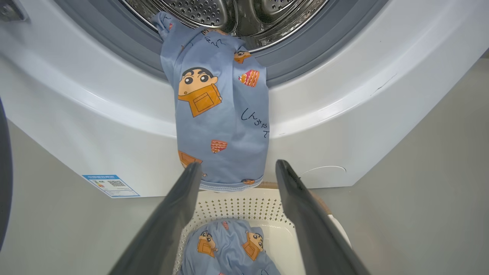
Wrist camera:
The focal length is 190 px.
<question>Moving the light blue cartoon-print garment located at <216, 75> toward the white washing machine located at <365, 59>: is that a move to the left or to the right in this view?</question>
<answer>Right</answer>
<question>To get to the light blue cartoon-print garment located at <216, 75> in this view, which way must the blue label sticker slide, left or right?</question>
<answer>Right</answer>
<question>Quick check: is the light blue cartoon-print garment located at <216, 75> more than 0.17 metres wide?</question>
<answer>No</answer>
